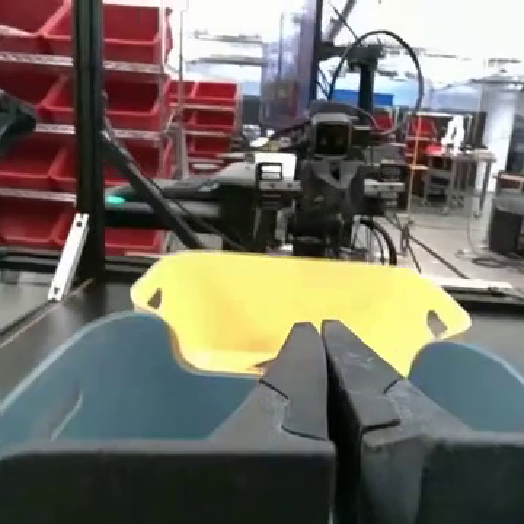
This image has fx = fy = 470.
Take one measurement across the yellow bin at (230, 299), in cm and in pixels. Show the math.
True span: about 26.5 cm
Edge pixels: (136, 307), (469, 324)
Apparent span = sqrt((469 - 136)^2 + (324 - 307)^2) = 333 px
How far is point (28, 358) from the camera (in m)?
0.52
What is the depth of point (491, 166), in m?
4.91
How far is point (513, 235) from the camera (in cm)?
445.4
